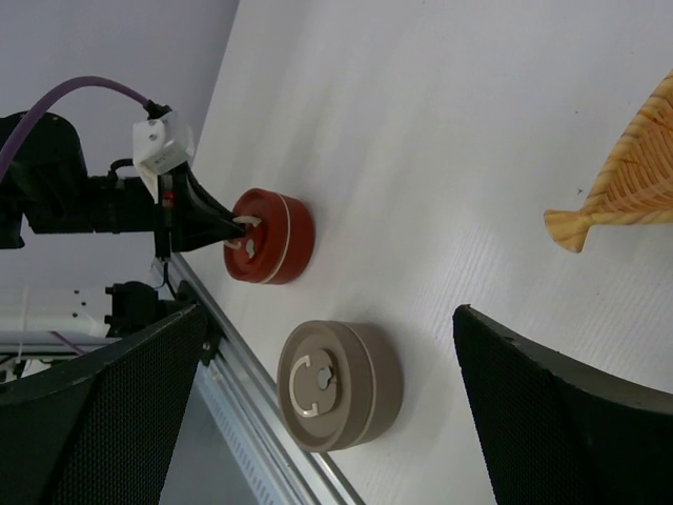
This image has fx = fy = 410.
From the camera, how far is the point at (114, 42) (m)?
0.756 meters
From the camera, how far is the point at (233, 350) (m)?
0.617 meters
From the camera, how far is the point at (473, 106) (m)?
0.356 meters
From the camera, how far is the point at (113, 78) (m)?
0.773 meters
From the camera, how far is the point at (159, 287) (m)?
0.884 meters
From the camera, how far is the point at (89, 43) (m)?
0.737 meters
